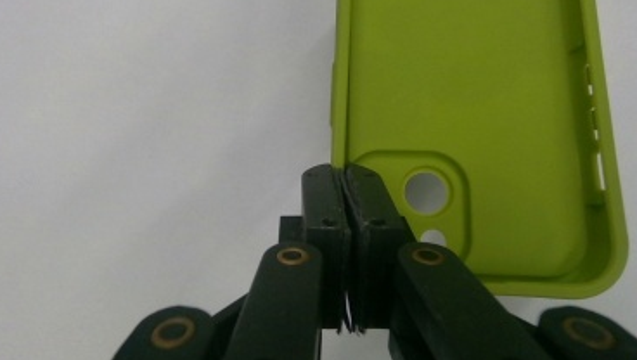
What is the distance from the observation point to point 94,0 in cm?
19.7

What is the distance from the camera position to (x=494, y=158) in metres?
0.103

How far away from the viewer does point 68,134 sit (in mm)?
183

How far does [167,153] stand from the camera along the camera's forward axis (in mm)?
178

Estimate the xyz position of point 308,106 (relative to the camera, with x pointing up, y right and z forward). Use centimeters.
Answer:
(3.5, -0.5, 17.9)

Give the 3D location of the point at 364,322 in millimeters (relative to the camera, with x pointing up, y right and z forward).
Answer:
(-30, 9, 79)

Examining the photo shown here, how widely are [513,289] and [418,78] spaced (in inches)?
2.38

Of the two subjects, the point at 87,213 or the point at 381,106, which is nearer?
the point at 381,106

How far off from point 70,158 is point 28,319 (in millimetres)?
77

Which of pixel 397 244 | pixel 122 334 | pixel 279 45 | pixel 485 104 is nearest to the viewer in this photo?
pixel 397 244

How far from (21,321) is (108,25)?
0.501 feet

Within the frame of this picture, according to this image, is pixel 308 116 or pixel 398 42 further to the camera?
pixel 308 116

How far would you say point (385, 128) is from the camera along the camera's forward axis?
0.106 metres

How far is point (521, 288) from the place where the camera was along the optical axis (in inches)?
3.65

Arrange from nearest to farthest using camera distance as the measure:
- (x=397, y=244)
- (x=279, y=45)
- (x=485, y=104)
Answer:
(x=397, y=244)
(x=485, y=104)
(x=279, y=45)

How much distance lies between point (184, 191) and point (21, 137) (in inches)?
3.70

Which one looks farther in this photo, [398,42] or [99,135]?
[99,135]

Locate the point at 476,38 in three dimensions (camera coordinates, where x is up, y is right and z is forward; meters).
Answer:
(0.041, 0.045, 0.110)

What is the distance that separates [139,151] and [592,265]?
17.9 cm

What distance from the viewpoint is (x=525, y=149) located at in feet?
0.337

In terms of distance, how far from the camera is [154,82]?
0.609 ft

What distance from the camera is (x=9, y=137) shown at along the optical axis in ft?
0.604

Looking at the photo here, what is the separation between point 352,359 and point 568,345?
11.5 cm
